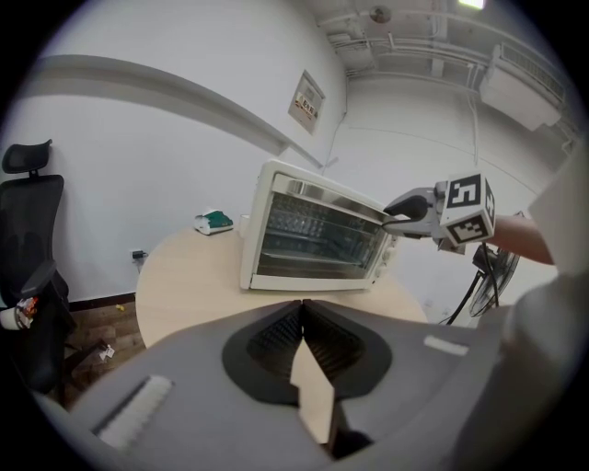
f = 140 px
Which is at a greater distance from the camera, the point at (372, 132) or the point at (182, 310)? Answer: the point at (372, 132)
At what distance from the camera does the point at (323, 148) appear? Answer: 1533 mm
Need depth of the point at (256, 262) from the camera. Answer: 257 mm
